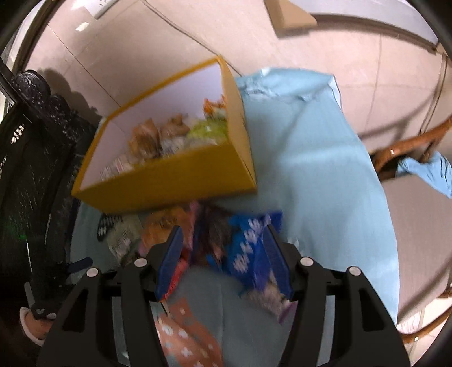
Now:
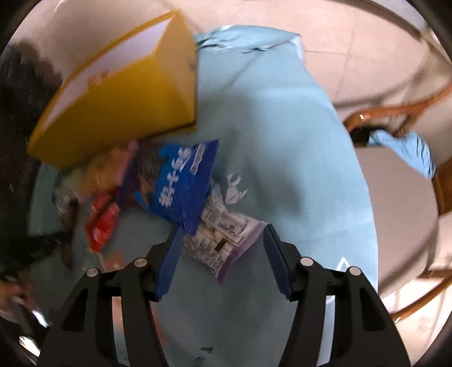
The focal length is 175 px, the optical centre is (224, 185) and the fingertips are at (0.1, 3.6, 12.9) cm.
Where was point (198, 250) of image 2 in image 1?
[265, 302]
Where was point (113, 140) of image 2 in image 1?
[174, 200]
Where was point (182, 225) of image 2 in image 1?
[255, 285]
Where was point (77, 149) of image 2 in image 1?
[133, 203]
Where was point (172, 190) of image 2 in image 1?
[247, 259]
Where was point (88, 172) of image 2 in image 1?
[150, 229]
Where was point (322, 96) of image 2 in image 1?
[363, 154]
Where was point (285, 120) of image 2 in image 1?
[334, 185]
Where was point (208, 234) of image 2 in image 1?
[274, 289]
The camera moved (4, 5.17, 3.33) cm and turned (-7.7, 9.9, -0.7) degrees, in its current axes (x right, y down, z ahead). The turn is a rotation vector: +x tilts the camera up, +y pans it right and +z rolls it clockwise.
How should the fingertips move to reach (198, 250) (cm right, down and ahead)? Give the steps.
Match in image 1: (265, 302)
Lens distortion: too large to triangulate
Estimated depth ≈ 15.3 cm
Right of the camera ≈ -2.4 cm
Down from the camera ≈ 6.1 cm
From the fingertips = (right, down, depth) − fingertips = (-2.4, 6.1, 15.3) − (0.1, 3.6, 12.9) = (-2.5, 2.5, 2.4) cm
Is that point where the fingertips would close? no
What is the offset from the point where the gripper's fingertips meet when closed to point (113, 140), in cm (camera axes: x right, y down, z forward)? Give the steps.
Match in image 1: (174, 200)
Lens distortion: too large to triangulate
Estimated depth ≈ 20.4 cm
Right of the camera ≈ -15.6 cm
Down from the camera ≈ -6.3 cm
From the fingertips = (right, down, depth) − fingertips = (-15.6, -6.3, 20.4) − (0.1, 3.6, 12.9) = (-15.7, -9.9, 7.5) cm
Is that point where the fingertips would close? no
